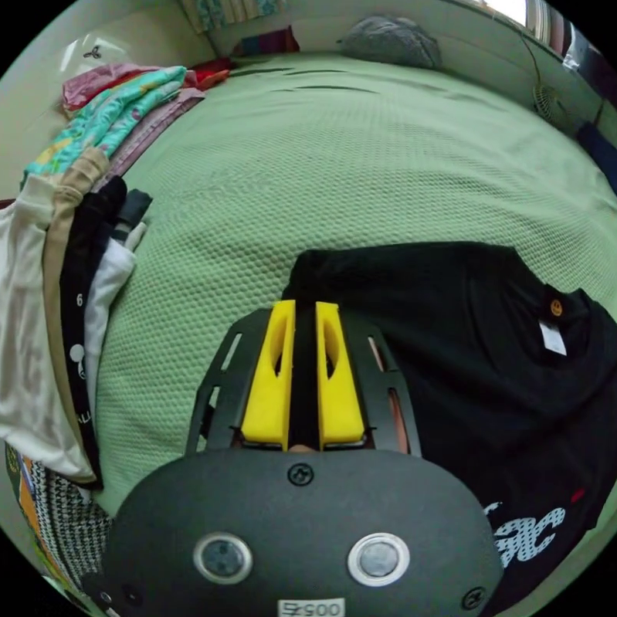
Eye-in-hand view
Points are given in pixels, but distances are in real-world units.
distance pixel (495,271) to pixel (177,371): 11.7 inches
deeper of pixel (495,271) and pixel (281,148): Pixel (281,148)
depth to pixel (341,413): 2.6 inches
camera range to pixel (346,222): 7.4 inches
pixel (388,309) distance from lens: 6.2 inches
